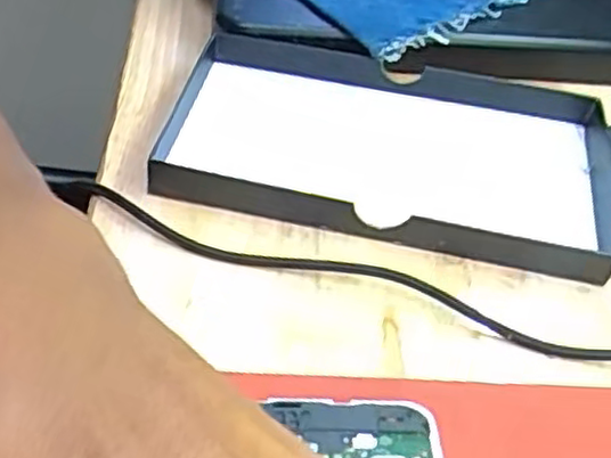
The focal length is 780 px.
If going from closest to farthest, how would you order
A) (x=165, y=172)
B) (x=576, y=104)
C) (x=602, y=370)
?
(x=602, y=370) → (x=165, y=172) → (x=576, y=104)

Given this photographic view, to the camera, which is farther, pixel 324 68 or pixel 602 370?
pixel 324 68

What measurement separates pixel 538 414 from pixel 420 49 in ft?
0.635

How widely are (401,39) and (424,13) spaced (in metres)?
0.026

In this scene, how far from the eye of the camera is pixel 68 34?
43.56 inches

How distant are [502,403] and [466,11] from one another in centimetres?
21.4

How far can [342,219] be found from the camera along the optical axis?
29.5 centimetres

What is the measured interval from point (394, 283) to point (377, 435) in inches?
2.78

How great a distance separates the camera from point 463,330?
0.890 ft

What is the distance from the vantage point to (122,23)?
3.391 feet

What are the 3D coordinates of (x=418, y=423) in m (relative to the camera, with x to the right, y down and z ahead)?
(0.032, 0.055, 0.222)

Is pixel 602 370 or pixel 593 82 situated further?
pixel 593 82

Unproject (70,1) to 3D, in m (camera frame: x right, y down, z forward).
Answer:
(-0.325, -0.313, 1.067)

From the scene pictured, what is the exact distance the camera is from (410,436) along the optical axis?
0.715 feet

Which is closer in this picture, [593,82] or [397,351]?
[397,351]

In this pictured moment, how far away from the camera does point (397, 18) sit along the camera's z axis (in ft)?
1.221

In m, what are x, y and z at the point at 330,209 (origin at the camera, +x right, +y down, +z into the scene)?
(0.009, -0.007, 0.293)

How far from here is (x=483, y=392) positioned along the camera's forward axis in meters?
0.246

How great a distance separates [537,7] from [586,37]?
2.8 centimetres

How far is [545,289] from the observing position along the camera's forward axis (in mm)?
291

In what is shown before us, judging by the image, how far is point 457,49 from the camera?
0.377 m

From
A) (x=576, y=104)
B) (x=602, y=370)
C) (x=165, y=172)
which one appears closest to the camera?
(x=602, y=370)

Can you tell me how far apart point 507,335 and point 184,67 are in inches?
8.03
